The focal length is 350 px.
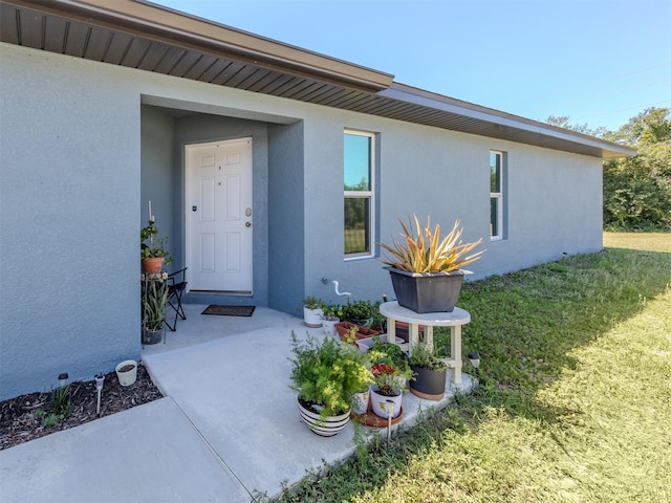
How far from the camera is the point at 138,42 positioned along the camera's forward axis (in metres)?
2.39

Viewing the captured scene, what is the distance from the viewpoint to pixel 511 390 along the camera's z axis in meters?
2.58

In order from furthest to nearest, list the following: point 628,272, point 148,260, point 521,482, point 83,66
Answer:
1. point 628,272
2. point 148,260
3. point 83,66
4. point 521,482

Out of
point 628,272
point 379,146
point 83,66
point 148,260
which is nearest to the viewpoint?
point 83,66

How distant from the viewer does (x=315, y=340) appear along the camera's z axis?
10.6 ft

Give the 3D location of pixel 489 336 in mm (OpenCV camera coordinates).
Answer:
(1546, 860, 3549)

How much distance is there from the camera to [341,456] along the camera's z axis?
70.7 inches

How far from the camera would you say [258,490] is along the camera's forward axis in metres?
1.56

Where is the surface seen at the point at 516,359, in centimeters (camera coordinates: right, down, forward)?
(157, 94, 305)

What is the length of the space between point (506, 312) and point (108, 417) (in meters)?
4.14

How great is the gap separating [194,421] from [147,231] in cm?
205

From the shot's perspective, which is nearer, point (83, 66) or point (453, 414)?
point (453, 414)

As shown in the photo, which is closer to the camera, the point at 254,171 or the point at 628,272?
the point at 254,171

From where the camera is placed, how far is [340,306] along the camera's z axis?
389cm

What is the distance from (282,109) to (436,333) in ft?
9.12

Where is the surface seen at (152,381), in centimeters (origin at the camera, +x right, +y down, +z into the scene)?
(-133, 95, 256)

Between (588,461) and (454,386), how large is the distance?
2.74 ft

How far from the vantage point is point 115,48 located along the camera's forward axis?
2.47m

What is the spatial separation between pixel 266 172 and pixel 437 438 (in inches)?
134

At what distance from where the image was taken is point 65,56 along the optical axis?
8.26 feet

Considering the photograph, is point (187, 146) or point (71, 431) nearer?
point (71, 431)

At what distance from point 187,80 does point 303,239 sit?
1833 millimetres

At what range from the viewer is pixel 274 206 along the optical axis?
4.25 meters
